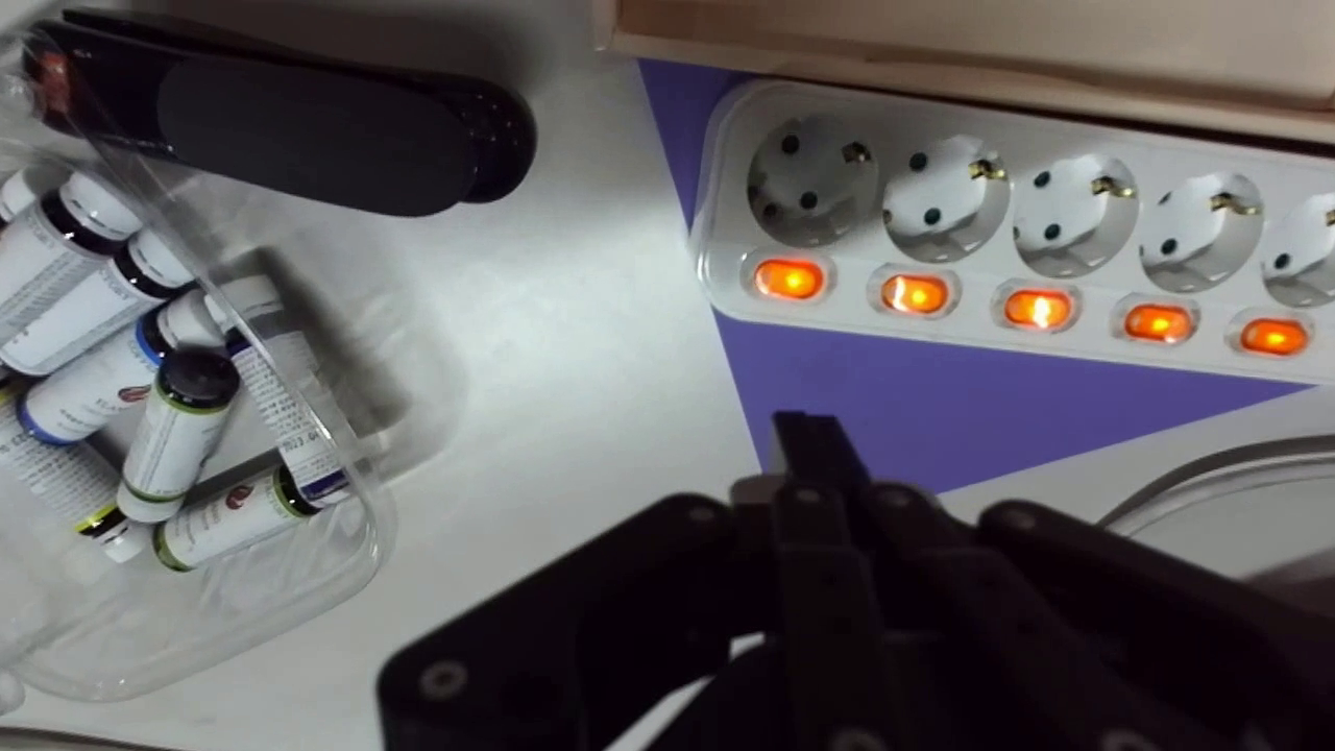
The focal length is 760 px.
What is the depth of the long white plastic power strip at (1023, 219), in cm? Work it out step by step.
True size ≈ 7.4 cm
Opposite edges: (1009, 348), (1036, 117)
Apparent size = √((1036 − 1009)² + (348 − 117)²) = 233 px
Distance from the camera = focal length × true size / apparent size = 760 × 7.4 / 233 = 24.1 cm
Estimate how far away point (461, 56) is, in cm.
24.9
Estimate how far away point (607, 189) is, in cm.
26.9
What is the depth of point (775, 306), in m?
0.25
